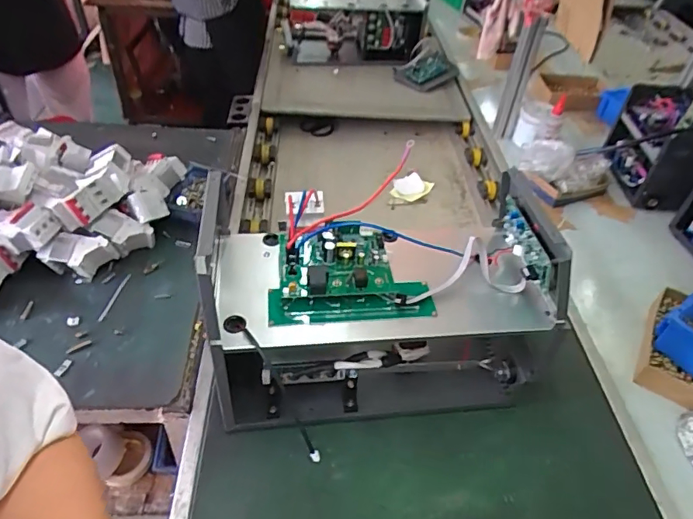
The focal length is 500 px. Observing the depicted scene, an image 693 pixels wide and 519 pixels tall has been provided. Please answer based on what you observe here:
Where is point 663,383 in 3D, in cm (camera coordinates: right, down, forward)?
(50.8, 19.9, 79.7)

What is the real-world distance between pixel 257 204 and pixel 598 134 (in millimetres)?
929

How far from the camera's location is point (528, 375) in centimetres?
72.6

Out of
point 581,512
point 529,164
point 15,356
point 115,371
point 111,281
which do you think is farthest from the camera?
point 529,164

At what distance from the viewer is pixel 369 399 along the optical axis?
2.376ft

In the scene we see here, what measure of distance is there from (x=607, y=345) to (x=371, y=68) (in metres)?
1.070

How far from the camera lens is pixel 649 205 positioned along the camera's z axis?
112.8 cm

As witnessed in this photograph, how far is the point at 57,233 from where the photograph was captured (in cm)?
83.7

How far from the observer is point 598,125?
4.551ft

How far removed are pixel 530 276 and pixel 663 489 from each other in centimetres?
38.0

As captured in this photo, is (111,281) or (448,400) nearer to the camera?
(448,400)

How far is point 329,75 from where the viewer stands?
1.459 meters

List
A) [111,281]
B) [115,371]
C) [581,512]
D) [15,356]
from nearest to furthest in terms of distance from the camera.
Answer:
[15,356] → [581,512] → [115,371] → [111,281]

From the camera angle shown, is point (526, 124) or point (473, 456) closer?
point (473, 456)

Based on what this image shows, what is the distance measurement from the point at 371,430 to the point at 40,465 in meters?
0.459

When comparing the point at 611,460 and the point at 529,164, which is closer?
the point at 611,460

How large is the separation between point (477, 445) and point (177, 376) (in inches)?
17.68

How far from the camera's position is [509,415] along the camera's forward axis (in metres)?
0.735

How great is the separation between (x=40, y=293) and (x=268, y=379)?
46.0cm

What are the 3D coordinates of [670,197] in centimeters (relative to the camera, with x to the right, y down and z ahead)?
(72.6, -14.0, 109.9)

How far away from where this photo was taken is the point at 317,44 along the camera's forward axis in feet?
5.193

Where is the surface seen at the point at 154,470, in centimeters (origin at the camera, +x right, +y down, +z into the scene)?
(-39.4, 43.3, 104.6)

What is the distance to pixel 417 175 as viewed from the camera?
1.292 m
